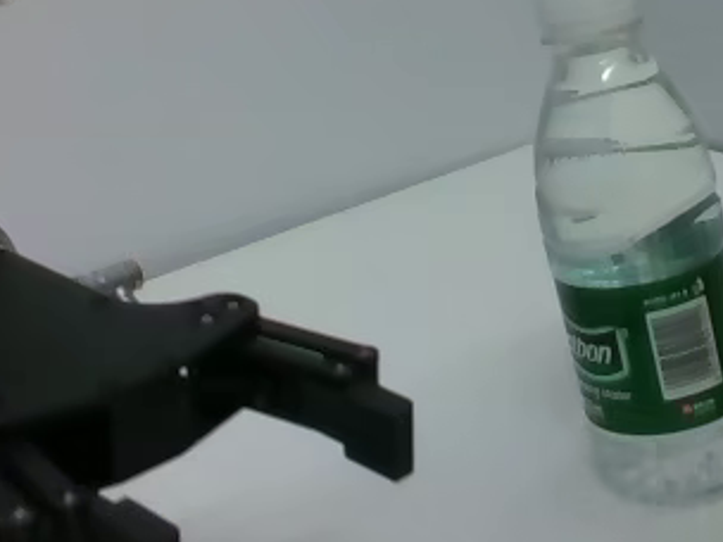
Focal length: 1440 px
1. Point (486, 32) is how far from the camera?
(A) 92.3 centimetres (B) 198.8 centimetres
(A) 92.3 centimetres
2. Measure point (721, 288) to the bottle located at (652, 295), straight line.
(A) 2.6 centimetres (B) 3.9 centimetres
(A) 2.6 centimetres
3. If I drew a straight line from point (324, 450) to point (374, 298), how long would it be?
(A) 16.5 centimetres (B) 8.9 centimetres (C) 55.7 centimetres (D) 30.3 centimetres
(A) 16.5 centimetres
